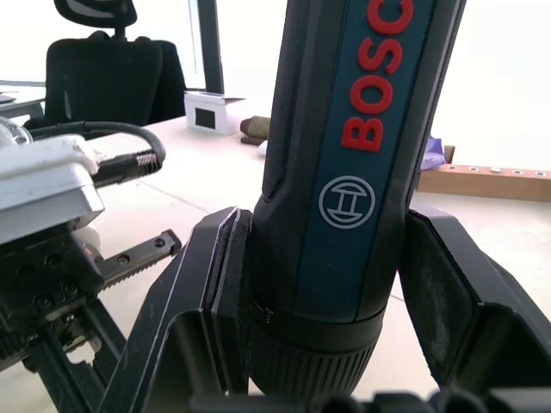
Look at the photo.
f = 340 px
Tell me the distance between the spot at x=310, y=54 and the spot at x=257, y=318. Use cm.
About 6.3 cm, straight-line.
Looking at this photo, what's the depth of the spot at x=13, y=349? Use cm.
It's about 13.2 cm away.
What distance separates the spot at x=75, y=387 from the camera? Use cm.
Roughly 12.2 cm from the viewpoint.
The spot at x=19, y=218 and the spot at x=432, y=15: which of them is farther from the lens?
The more distant is the spot at x=19, y=218.
